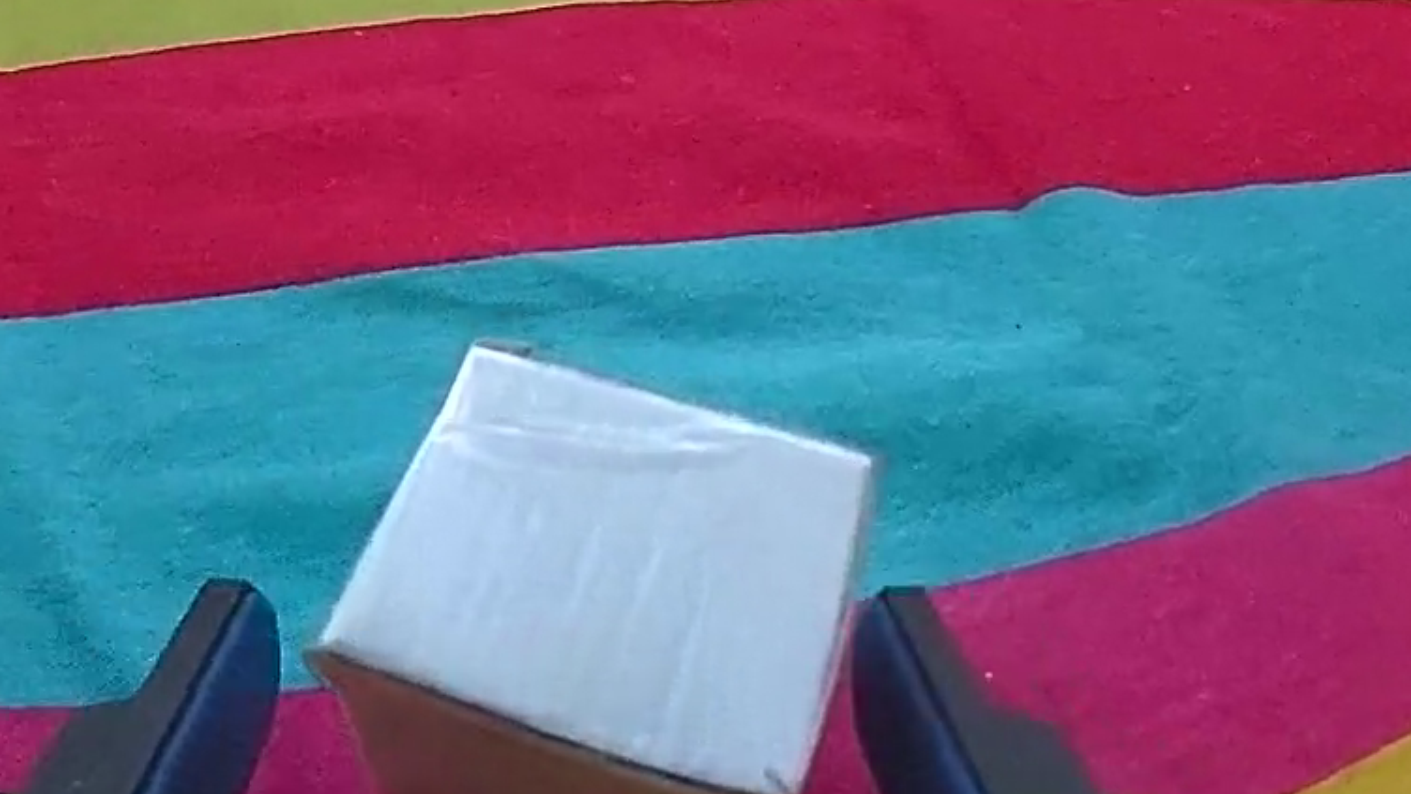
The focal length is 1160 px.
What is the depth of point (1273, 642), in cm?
13.1
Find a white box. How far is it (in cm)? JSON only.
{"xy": [575, 650], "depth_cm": 8.6}
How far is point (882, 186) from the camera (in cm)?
18.8
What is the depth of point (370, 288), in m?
0.169
